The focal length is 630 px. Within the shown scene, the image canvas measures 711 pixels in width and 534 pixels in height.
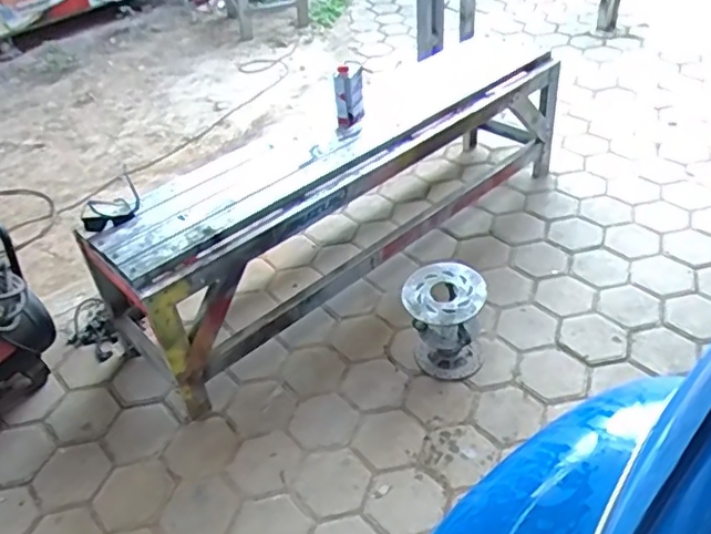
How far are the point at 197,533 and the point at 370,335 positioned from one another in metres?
0.76

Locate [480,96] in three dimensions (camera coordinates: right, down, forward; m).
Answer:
(0.417, -0.569, 2.123)

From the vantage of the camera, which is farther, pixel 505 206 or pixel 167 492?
pixel 505 206

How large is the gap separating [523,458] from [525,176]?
1737mm

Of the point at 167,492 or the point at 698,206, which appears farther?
the point at 698,206

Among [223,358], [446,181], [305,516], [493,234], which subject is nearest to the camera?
[305,516]

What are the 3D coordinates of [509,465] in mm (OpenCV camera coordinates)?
(219, 282, 898)

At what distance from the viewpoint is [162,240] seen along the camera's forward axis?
162.9 cm

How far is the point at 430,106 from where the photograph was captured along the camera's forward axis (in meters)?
2.60

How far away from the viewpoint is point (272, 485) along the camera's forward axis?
1664 mm

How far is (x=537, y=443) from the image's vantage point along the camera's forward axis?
89.1 centimetres

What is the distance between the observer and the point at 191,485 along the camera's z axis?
67.01 inches

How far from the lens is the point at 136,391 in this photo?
192.9 centimetres

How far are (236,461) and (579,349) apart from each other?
105.8cm

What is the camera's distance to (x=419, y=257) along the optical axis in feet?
7.38

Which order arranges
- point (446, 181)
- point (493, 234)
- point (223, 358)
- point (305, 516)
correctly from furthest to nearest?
point (446, 181) → point (493, 234) → point (223, 358) → point (305, 516)

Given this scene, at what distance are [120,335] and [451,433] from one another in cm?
108.0

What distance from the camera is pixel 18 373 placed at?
1.91m

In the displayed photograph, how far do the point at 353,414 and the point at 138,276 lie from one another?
0.71 metres

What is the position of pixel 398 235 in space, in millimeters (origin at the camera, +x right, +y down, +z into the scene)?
(142, -105, 2104)

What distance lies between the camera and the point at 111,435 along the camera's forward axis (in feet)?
6.01

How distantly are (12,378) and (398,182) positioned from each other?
1463 mm

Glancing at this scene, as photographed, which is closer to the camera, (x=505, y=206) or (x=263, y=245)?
(x=263, y=245)
